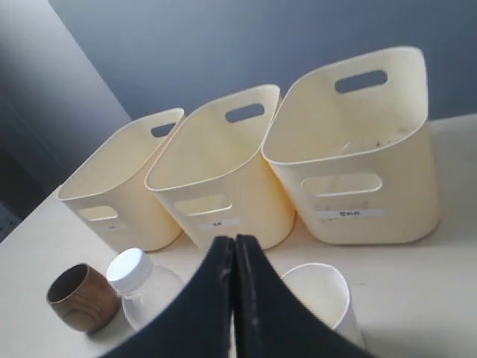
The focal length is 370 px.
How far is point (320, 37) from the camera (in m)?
0.856
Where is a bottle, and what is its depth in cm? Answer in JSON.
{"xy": [146, 286], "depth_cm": 34.4}
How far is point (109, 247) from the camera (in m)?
0.683
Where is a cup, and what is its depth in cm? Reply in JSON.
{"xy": [82, 297], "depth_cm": 48.1}
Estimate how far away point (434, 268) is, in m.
0.376
